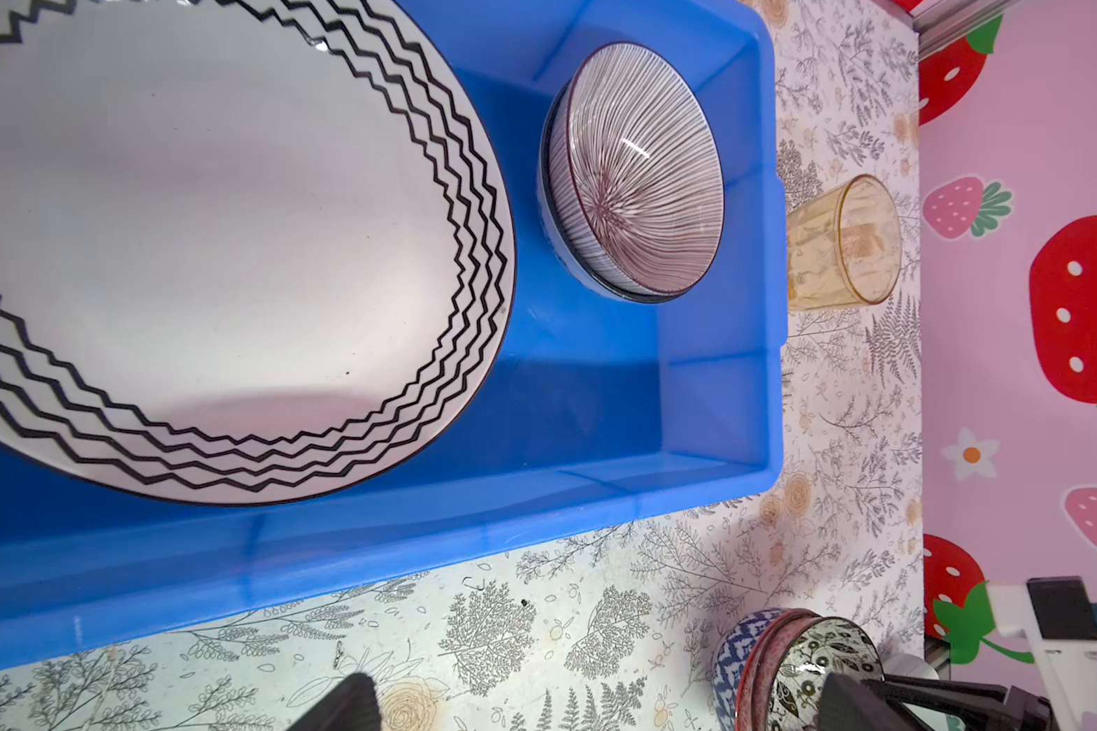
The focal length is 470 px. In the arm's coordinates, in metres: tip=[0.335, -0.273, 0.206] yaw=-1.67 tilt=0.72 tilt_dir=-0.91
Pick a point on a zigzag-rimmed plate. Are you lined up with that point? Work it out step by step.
Zigzag-rimmed plate: at (231, 246)
Going straight down, the gripper lands at: (403, 533)
Error right in the picture ≈ -0.073 m
Error up in the picture ≈ 0.125 m
Picture right, in the arm's axes = (cos(yaw), sin(yaw)) = (cos(-1.67), sin(-1.67)) = (-0.099, -0.995)
Picture up, in the arm's axes = (-sin(yaw), cos(yaw)) = (0.995, -0.099)
Move = error right × picture right + error up × picture up = -0.073 × (-0.099, -0.995) + 0.125 × (0.995, -0.099) = (0.132, 0.060) m
Goal = tip + move = (0.335, -0.273) + (0.132, 0.060) = (0.467, -0.213) m
Length of the move = √(0.132² + 0.060²) = 0.145 m
Lined up (within 0.02 m)? 0.145 ≥ 0.02, so no
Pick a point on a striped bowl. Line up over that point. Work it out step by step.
Striped bowl: at (628, 176)
Going straight down, the gripper lands at: (403, 533)
Error right in the picture ≈ 0.117 m
Error up in the picture ≈ 0.196 m
Picture right, in the arm's axes = (cos(yaw), sin(yaw)) = (cos(-1.67), sin(-1.67)) = (-0.099, -0.995)
Picture up, in the arm's axes = (-sin(yaw), cos(yaw)) = (0.995, -0.099)
Move = error right × picture right + error up × picture up = 0.117 × (-0.099, -0.995) + 0.196 × (0.995, -0.099) = (0.183, -0.136) m
Goal = tip + move = (0.335, -0.273) + (0.183, -0.136) = (0.518, -0.409) m
Length of the move = √(0.183² + (-0.136)²) = 0.228 m
Lined up before moving (within 0.02 m)? 0.228 ≥ 0.02, so no
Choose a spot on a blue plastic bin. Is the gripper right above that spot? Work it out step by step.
Blue plastic bin: at (632, 395)
Going straight down, the gripper lands at: (403, 533)
Error right in the picture ≈ 0.148 m
Error up in the picture ≈ 0.075 m
Picture right, in the arm's axes = (cos(yaw), sin(yaw)) = (cos(-1.67), sin(-1.67)) = (-0.099, -0.995)
Picture up, in the arm's axes = (-sin(yaw), cos(yaw)) = (0.995, -0.099)
Move = error right × picture right + error up × picture up = 0.148 × (-0.099, -0.995) + 0.075 × (0.995, -0.099) = (0.060, -0.155) m
Goal = tip + move = (0.335, -0.273) + (0.060, -0.155) = (0.395, -0.428) m
Length of the move = √(0.060² + (-0.155)²) = 0.166 m
Lined up (within 0.02 m)? 0.166 ≥ 0.02, so no
